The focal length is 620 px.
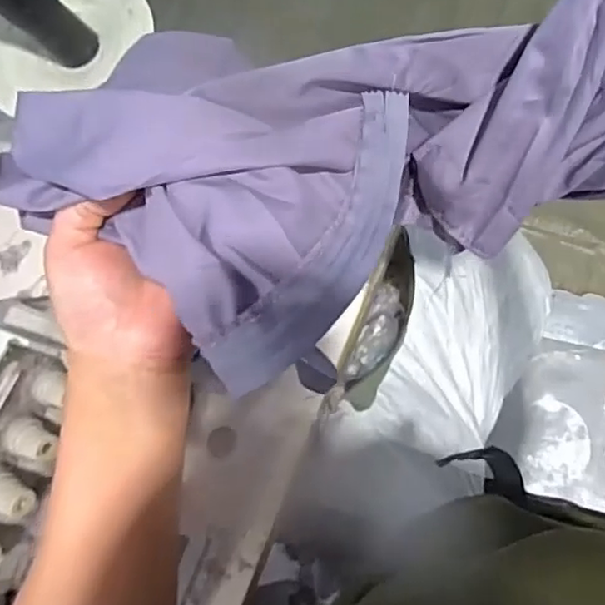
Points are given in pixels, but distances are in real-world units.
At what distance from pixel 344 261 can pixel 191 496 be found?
41.3cm

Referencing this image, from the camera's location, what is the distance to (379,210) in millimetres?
338

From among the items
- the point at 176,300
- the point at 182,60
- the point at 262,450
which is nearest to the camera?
the point at 176,300

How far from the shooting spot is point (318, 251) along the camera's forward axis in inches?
11.82

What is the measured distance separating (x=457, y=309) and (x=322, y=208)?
2.434ft

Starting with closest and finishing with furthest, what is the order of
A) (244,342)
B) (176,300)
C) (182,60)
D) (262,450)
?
(244,342) < (176,300) < (182,60) < (262,450)

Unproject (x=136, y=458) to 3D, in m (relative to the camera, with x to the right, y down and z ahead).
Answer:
(-0.077, 0.072, 0.344)

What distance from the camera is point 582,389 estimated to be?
1.324 metres

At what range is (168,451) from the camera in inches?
13.92

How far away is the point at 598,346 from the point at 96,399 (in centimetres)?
125.3

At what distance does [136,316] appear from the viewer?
33.7 centimetres

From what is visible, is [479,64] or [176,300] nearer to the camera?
[176,300]

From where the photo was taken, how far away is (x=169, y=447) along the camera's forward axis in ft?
1.160

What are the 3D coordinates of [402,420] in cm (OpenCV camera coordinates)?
(14.0, 15.3, 86.4)

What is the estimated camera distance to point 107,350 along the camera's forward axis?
330 mm

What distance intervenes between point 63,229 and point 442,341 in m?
0.748

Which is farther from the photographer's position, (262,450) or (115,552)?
(262,450)

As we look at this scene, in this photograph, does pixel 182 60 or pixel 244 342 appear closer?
pixel 244 342

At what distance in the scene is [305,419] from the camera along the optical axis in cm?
63.8

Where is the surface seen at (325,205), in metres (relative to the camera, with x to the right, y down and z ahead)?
(0.014, -0.052, 0.326)

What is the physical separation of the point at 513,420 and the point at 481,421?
35.1 centimetres

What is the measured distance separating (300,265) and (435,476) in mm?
610

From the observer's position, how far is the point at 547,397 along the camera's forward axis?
1.345 meters
